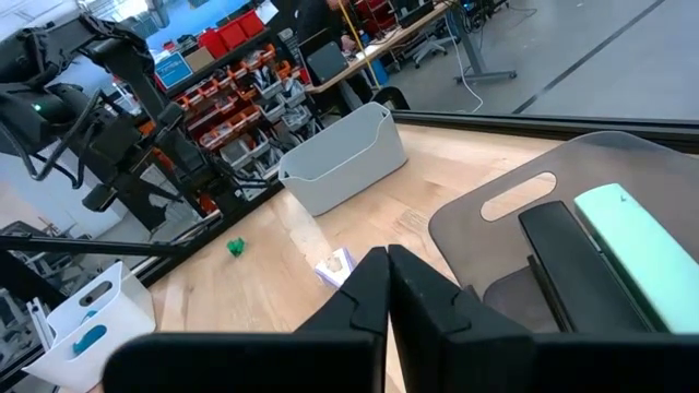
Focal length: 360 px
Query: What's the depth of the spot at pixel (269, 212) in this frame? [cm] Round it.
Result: Estimated at 69 centimetres.
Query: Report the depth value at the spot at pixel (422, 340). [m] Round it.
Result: Estimated at 0.07 metres.
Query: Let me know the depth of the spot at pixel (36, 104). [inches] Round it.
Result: I'd estimate 15 inches.
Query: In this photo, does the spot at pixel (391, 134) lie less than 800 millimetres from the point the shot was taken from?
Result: Yes
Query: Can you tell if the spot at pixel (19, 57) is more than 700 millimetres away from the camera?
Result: No
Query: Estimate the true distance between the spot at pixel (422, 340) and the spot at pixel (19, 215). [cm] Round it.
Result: Approximately 558 centimetres.
